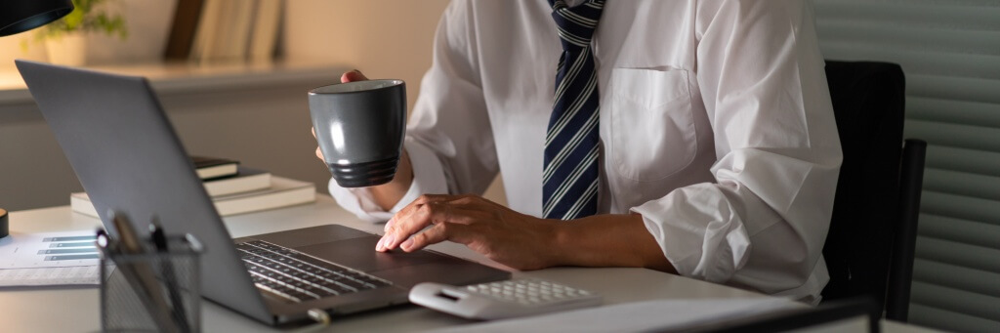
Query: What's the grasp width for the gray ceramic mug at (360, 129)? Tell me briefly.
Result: Around 0.3 feet, I'd say.
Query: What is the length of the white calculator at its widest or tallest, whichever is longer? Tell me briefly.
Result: Somewhere around 0.5 feet.
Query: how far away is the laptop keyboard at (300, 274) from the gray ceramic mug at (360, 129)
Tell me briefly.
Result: Best guess: 0.4 feet.
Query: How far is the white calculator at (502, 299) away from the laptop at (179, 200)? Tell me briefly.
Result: Around 0.8 feet, point to point.
